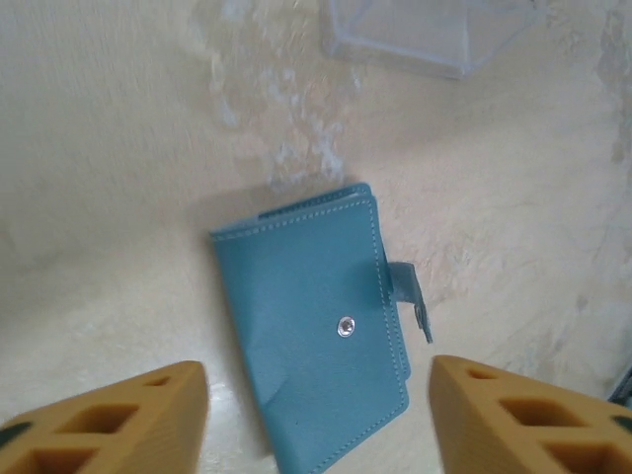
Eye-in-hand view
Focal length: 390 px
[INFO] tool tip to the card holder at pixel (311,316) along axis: 5 cm
